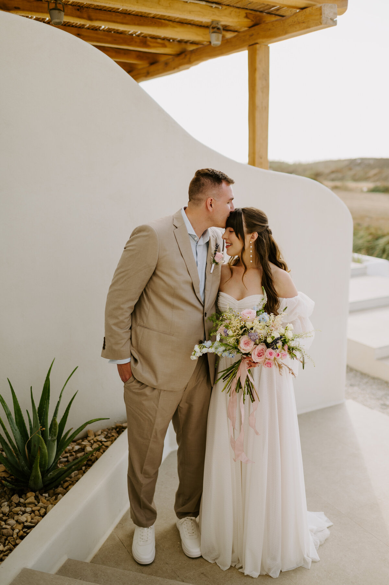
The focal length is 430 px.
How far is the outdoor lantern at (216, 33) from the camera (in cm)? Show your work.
Edges: (215, 20), (215, 46)
Real span ≈ 24.6 cm
Span in pixels = 46 - 20 = 26 px
Distance = focal length × real span / span in pixels = 430 × 24.6 / 26 = 406.8 cm
